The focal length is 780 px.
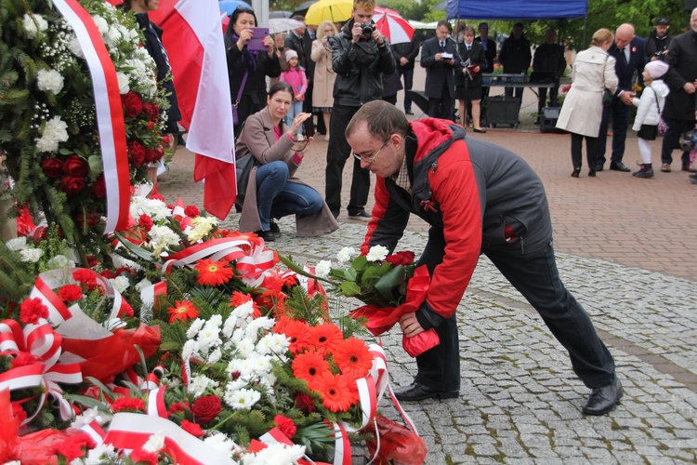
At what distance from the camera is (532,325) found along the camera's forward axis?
5.05 meters

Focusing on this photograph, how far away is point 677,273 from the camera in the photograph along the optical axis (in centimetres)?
631

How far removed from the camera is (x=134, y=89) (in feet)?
10.5

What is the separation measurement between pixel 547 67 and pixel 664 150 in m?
6.67

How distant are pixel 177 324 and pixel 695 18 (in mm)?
9522

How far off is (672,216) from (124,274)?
6606mm

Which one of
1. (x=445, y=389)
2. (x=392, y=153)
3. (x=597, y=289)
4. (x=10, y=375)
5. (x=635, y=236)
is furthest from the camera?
(x=635, y=236)

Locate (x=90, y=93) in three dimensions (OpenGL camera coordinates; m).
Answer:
(-1.01, 0.55, -3.05)

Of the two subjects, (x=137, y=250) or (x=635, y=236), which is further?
(x=635, y=236)

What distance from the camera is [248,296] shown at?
371 centimetres

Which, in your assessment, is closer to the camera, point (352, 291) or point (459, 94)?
point (352, 291)

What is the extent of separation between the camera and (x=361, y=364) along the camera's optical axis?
3.16 meters

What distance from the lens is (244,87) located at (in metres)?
9.46

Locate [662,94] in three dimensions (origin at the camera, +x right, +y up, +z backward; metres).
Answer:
(4.39, 1.93, -10.86)

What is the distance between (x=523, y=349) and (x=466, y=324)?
0.51 metres

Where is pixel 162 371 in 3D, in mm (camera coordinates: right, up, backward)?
(-719, -536, -2996)

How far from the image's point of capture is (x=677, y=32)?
16.5 m

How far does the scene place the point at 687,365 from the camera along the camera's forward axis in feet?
14.5

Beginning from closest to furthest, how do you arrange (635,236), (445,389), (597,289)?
(445,389)
(597,289)
(635,236)

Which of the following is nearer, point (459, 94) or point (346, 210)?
point (346, 210)

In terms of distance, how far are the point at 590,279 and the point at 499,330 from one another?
1.47 metres

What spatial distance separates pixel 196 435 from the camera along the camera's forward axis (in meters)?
2.62

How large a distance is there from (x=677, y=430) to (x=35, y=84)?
10.4ft
